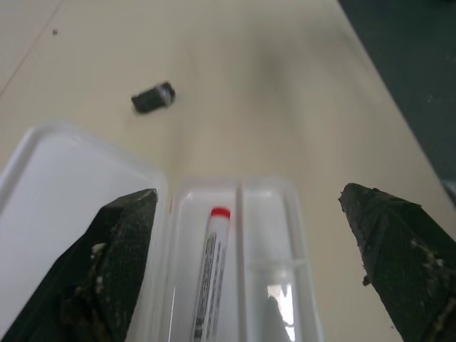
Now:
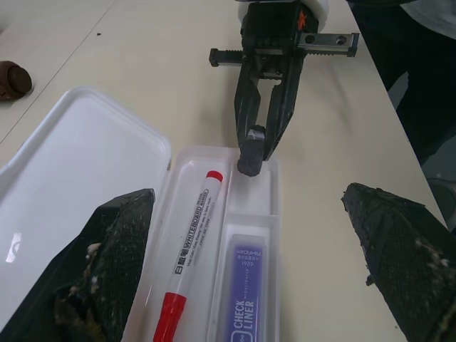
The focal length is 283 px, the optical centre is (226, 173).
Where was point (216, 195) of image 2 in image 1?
[226, 239]
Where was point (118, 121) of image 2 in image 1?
[98, 158]
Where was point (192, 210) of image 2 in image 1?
[200, 263]
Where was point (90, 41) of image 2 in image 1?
[46, 42]
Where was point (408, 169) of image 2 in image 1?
[428, 186]
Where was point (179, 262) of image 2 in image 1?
[195, 335]
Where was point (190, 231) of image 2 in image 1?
[202, 291]
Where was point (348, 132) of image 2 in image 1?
[359, 146]
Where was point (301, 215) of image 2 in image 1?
[325, 253]
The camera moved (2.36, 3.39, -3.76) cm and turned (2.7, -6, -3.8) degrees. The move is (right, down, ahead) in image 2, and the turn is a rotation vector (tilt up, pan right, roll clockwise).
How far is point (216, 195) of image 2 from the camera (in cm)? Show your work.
In image 1: (226, 239)
Lens distortion: small
Corrected for the turn = (226, 239) rotated by (-2.7, 6, 3.8) degrees = (251, 254)
Disparity in y = 254 − 195 = 59 px
Pixels from centre = 254 − 173 = 81 px
Depth = (focal length × move down − pixels from centre × move ahead) ÷ disparity = (283 × 3.39 − 81 × (-3.76)) ÷ 59 = (959.37 − (-304.56)) ÷ 59 = 1263.93 ÷ 59 = 21.4 cm
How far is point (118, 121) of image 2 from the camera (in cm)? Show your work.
In image 1: (98, 158)
Lens distortion: small
Corrected for the turn = (98, 158) rotated by (-2.7, 6, 3.8) degrees = (133, 165)
Disparity in y = 165 − 121 = 44 px
Pixels from centre = 165 − 173 = -8 px
Depth = (focal length × move down − pixels from centre × move ahead) ÷ disparity = (283 × 3.39 − (-8) × (-3.76)) ÷ 44 = (959.37 − 30.08) ÷ 44 = 929.29 ÷ 44 = 21.1 cm
